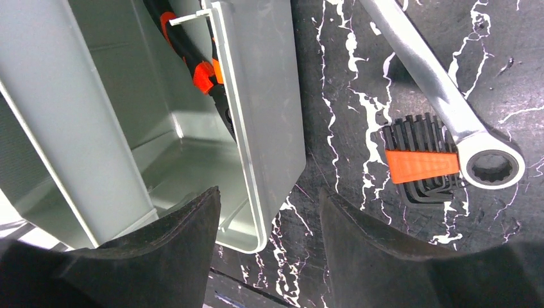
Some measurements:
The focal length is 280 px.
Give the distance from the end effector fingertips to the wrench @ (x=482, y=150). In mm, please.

153

